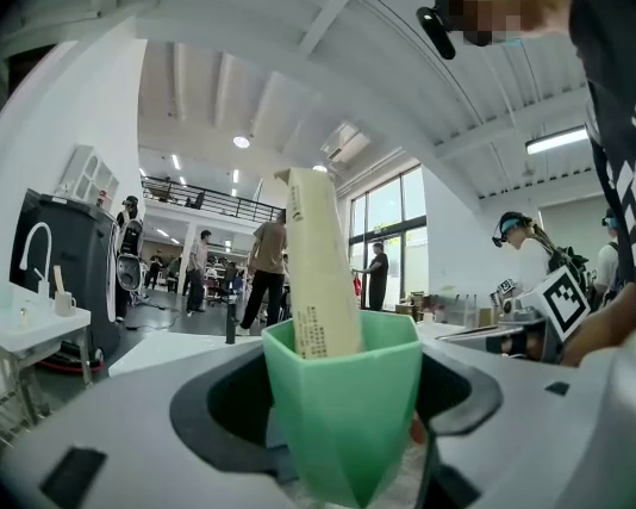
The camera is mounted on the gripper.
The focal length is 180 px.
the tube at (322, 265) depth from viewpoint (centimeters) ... 10.4
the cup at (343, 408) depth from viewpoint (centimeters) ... 7.0
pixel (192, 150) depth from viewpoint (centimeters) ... 520.8
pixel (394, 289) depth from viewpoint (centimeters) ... 470.8
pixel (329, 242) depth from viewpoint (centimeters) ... 10.9
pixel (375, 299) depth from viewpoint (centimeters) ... 341.2
